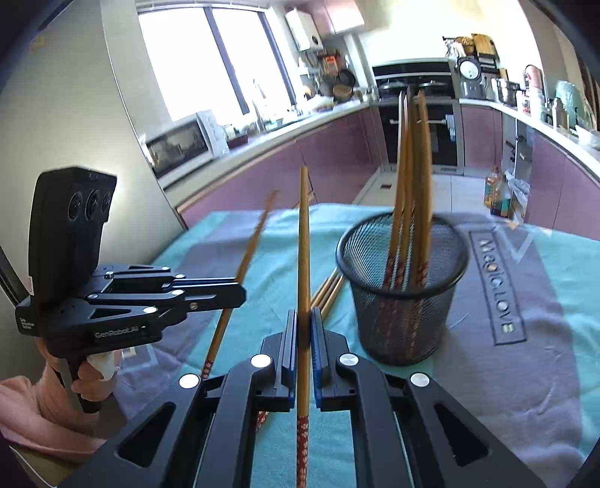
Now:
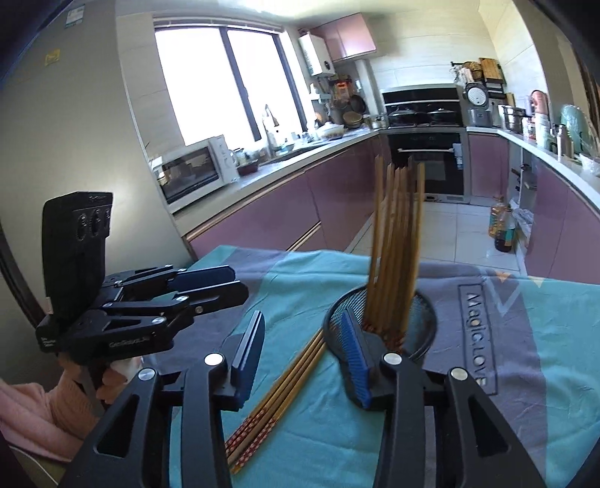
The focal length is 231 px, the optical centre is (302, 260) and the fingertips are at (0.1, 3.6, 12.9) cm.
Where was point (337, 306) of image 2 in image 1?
[349, 239]
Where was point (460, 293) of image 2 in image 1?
[472, 239]
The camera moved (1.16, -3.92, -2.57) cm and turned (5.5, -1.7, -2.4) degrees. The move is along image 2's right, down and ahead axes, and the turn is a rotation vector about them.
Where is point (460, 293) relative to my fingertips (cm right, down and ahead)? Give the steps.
Match in image 1: (472, 239)
Lens distortion: too large to triangulate
Depth by eye ≈ 25.5 cm
Right of the camera ≈ 21.3 cm
Down from the camera ≈ 4.5 cm
Offset = (right, down, depth) - fingertips = (21.3, 4.5, 25.5) - (0.1, 3.6, 12.9) = (21.2, 0.9, 12.6) cm
Between the fingers? no
